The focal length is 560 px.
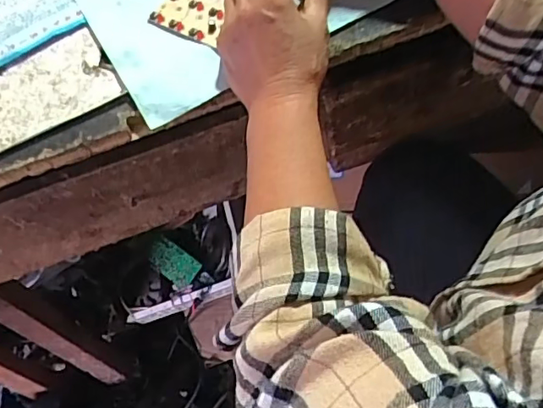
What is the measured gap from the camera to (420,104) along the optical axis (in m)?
0.59

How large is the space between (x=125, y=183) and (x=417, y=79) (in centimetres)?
30.9

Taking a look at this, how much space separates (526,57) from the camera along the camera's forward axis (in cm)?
43.3

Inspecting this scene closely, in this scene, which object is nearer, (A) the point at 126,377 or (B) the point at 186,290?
(B) the point at 186,290

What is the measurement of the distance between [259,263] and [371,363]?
0.360ft

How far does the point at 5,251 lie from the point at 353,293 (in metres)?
0.41

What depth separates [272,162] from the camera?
1.309 ft

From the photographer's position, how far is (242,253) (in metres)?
0.36

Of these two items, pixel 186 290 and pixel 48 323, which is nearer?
pixel 48 323

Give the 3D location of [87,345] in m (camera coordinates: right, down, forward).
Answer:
(-0.305, 0.235, 0.928)

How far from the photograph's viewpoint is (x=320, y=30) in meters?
0.44

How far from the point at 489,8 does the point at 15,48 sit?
410 mm

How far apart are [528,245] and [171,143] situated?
341mm

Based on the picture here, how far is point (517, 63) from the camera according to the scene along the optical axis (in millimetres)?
441

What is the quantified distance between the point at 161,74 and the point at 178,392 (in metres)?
0.78

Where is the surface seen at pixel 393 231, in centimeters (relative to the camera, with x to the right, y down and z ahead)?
(13.4, 3.0, 61.2)

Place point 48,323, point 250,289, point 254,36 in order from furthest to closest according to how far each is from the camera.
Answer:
point 48,323
point 254,36
point 250,289

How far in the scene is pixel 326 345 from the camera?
0.27 meters

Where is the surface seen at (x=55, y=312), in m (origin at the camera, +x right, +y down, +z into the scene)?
(-0.334, 0.168, 0.866)

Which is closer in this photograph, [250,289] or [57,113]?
[250,289]

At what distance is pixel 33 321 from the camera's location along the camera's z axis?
30.74 inches

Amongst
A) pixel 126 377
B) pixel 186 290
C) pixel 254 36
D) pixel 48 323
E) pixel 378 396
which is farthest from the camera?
pixel 126 377

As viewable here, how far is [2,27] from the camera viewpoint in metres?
0.53
